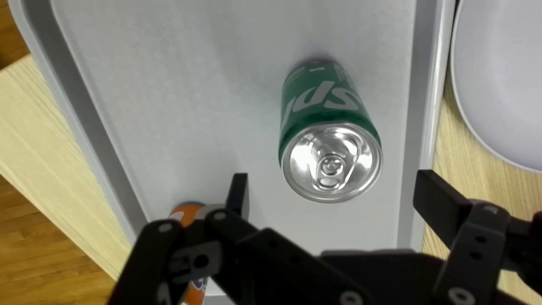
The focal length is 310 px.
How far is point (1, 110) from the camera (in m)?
0.278
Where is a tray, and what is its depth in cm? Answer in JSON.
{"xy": [169, 110], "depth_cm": 26.7}
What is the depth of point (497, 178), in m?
0.291
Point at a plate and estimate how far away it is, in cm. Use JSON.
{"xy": [503, 84], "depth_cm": 24.1}
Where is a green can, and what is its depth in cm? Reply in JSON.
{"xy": [327, 122], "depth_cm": 15.3}
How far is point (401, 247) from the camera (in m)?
0.340
